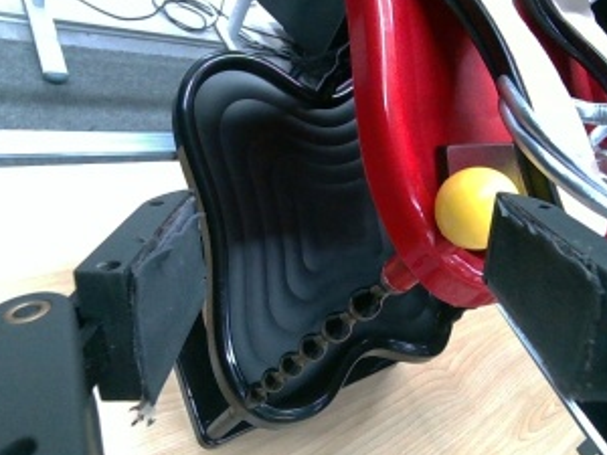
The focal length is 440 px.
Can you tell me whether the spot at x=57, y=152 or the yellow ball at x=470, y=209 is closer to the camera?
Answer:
yellow ball at x=470, y=209
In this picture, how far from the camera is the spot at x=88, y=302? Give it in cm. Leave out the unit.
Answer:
7.4
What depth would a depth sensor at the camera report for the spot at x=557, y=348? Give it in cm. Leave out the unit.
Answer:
8.1
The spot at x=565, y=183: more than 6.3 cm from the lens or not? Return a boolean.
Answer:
true
